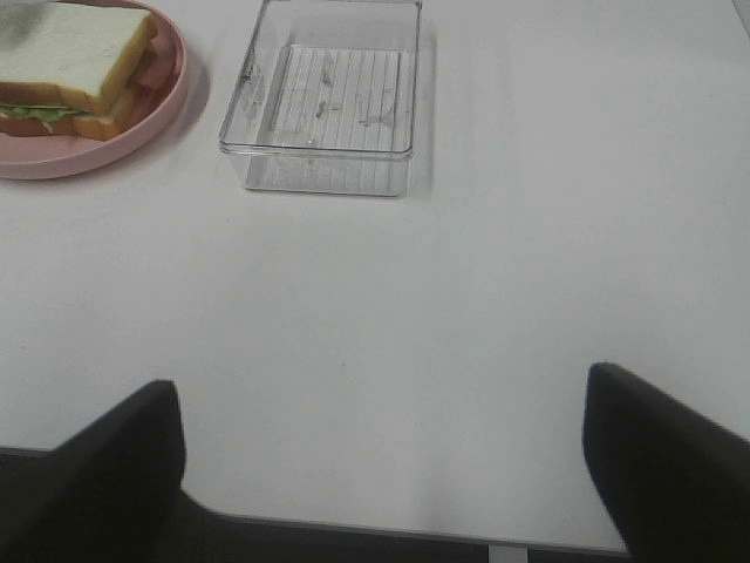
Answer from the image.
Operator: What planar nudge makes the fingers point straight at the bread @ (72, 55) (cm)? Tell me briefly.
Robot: 22.2 cm left and 5.7 cm up to line up with the bread @ (72, 55).
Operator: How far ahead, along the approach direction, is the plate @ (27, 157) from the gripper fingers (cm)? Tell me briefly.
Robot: Roughly 34.3 cm.
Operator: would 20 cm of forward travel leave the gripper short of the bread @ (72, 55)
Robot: yes
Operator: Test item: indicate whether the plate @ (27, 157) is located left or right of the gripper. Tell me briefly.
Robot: The answer is left.
